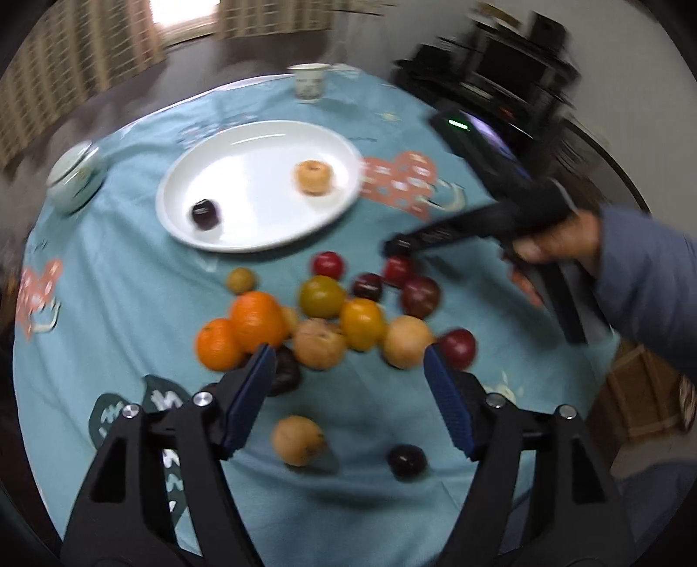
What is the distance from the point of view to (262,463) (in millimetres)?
161

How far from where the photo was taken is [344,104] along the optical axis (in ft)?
1.521

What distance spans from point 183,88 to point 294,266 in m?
1.052

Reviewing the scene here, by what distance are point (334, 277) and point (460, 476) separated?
0.212 m

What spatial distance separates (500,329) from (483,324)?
0.021m

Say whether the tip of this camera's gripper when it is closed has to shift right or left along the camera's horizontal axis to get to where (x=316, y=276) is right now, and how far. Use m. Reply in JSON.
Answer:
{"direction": "left", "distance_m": 0.027}

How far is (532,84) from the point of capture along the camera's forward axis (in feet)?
2.614

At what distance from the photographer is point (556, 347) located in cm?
23.7

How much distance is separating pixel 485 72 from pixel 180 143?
152.1 centimetres

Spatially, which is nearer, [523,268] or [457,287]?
[523,268]

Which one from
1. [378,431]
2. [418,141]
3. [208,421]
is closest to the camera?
[208,421]

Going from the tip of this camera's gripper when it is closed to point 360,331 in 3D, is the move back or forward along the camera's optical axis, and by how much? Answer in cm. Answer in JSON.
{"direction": "forward", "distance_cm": 7.6}

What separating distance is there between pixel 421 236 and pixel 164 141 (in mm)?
481

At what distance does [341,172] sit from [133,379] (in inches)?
13.12

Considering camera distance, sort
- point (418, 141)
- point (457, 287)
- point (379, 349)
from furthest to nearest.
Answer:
1. point (418, 141)
2. point (457, 287)
3. point (379, 349)

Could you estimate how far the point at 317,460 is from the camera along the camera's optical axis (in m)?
0.169

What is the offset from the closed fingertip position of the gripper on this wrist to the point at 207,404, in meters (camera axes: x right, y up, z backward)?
(-0.043, -0.004, 0.064)

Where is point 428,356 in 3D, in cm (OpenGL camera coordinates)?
(3.4, -3.3, -10.6)

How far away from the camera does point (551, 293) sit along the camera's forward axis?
15.8cm

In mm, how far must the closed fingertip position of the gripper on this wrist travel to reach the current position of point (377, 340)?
89

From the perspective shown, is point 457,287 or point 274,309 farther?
point 457,287

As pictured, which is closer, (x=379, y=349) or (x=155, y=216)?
(x=379, y=349)

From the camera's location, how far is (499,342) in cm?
23.8

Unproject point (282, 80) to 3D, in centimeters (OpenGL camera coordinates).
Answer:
(-16.2, 47.8, -51.0)

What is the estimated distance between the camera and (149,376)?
0.174 m

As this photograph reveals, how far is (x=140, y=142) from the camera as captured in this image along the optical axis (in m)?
0.353

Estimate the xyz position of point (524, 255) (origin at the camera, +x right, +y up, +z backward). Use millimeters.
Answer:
(113, 14, -145)
